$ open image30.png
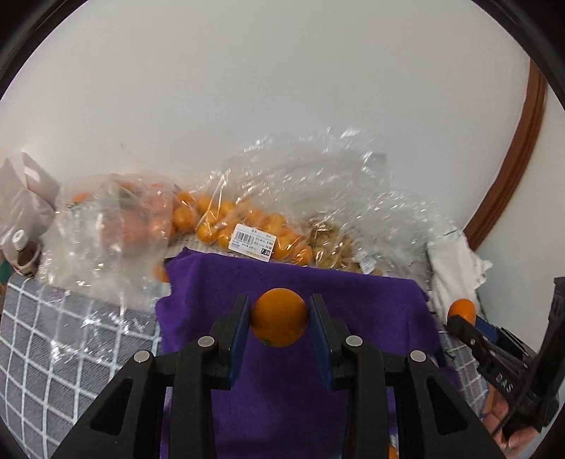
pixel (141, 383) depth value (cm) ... 5
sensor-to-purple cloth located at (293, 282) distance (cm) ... 25
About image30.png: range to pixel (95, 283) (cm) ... 17
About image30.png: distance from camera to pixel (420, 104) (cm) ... 26
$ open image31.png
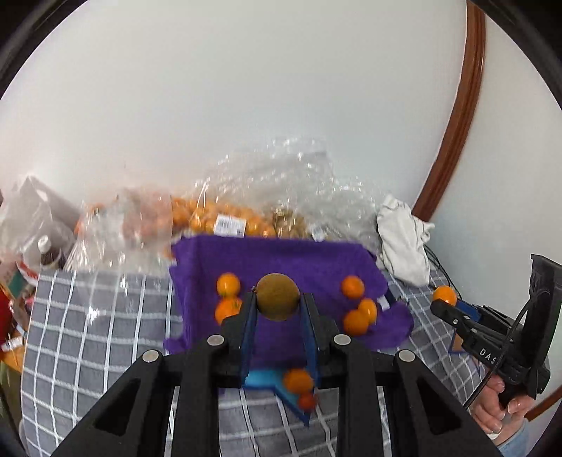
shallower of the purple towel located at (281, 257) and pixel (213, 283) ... pixel (213, 283)
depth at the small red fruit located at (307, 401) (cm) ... 20
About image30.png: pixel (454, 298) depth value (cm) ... 28
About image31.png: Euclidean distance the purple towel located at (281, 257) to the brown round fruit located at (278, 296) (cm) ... 27
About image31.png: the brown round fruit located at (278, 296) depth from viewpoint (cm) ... 11
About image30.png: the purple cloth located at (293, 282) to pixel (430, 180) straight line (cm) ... 38
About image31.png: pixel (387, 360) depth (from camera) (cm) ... 7
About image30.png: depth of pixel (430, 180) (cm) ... 37
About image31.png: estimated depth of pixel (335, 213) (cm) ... 48
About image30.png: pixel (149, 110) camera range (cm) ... 23
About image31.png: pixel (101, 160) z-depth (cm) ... 32
